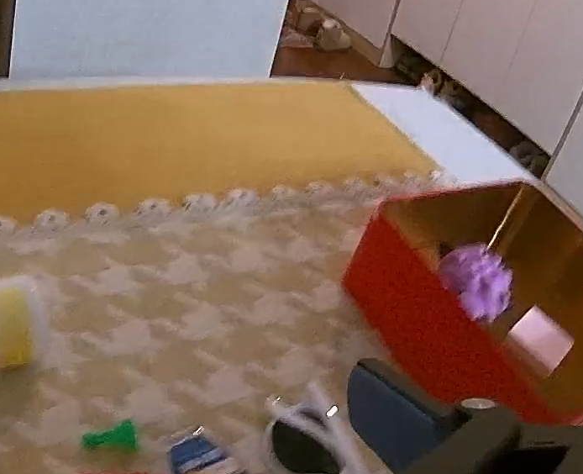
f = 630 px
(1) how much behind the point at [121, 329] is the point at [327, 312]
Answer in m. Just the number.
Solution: 0.062
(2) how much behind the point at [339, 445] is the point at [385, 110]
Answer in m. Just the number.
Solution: 0.365
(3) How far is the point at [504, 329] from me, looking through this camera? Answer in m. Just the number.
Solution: 0.443
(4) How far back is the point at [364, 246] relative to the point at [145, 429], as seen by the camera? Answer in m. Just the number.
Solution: 0.107
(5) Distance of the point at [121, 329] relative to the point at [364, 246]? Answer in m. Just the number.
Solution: 0.159
